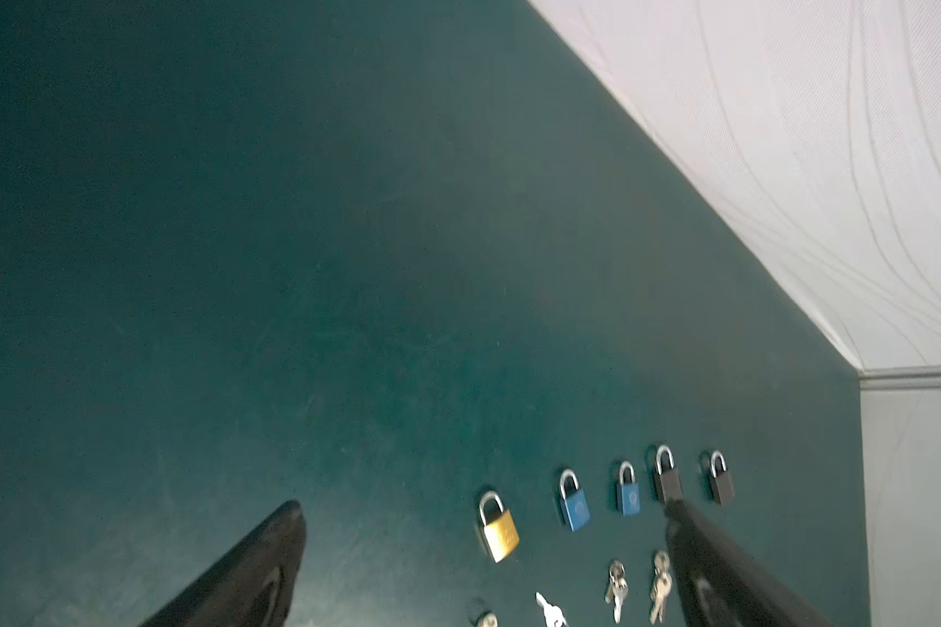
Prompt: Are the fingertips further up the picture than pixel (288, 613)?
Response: yes

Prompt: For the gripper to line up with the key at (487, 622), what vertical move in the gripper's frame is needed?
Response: 22 cm down

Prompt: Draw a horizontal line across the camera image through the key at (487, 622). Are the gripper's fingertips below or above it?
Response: above

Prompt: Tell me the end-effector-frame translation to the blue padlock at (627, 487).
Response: 14 cm right, 20 cm down and 18 cm forward

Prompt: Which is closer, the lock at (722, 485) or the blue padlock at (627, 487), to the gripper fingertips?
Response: the blue padlock

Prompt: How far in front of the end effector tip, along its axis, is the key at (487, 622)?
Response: 9 cm

